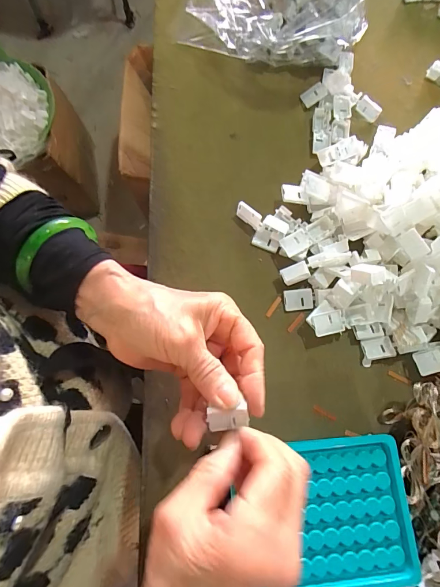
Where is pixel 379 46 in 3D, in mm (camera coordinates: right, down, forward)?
(212, -326, 395)

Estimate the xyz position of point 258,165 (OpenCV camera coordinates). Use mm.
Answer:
(44, -143, 354)

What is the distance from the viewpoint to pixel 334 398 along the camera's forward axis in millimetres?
309

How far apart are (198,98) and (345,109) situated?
170mm

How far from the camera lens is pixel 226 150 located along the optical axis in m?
0.358

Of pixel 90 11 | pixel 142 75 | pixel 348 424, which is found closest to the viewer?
pixel 348 424

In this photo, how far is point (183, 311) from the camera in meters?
0.239

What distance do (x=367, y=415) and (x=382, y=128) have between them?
12.08 inches

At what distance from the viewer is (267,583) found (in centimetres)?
17.3

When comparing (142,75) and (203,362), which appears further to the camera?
(142,75)

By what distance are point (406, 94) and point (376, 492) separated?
16.73 inches

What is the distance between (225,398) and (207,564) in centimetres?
8.1

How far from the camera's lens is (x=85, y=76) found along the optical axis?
1185 millimetres

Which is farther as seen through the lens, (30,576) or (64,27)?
(64,27)

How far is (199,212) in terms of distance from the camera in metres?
0.346

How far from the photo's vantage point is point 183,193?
0.350 metres

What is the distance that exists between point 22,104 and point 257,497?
974 mm

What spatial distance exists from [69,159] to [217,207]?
0.676 m

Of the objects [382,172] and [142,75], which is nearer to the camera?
[382,172]

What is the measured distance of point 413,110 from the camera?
14.71 inches

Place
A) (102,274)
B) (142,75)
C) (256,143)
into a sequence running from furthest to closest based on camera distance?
(142,75) > (256,143) > (102,274)

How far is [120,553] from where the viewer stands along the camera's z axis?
0.394 meters

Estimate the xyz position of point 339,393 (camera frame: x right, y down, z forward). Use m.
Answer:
(0.110, 0.087, 0.310)
